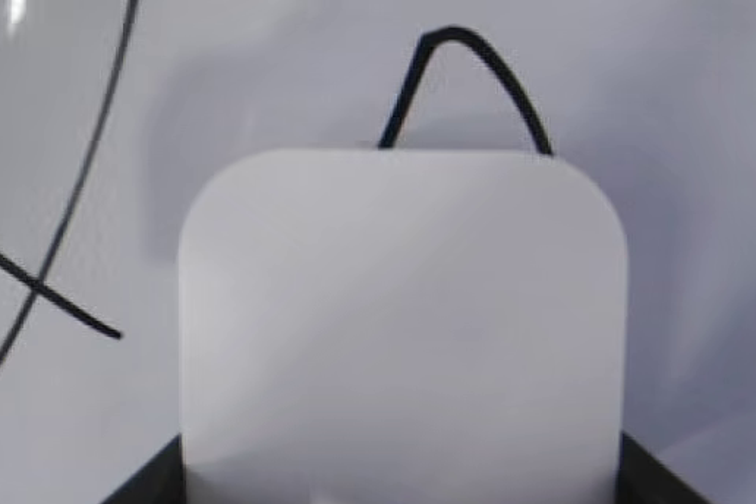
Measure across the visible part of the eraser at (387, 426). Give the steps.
Physical size ≈ 6.1 cm
Endpoints: (182, 426), (620, 426)
Apparent size = 620 − 182 = 438 px
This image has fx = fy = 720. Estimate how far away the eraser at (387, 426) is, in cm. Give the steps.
Depth = focal length × physical size / apparent size = 720 × 6.1 / 438 = 10.0 cm
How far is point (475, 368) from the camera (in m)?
0.10
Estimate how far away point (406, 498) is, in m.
0.10
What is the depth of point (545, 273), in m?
0.10
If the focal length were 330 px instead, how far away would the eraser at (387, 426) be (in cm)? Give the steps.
Depth = focal length × physical size / apparent size = 330 × 6.1 / 438 = 4.6 cm
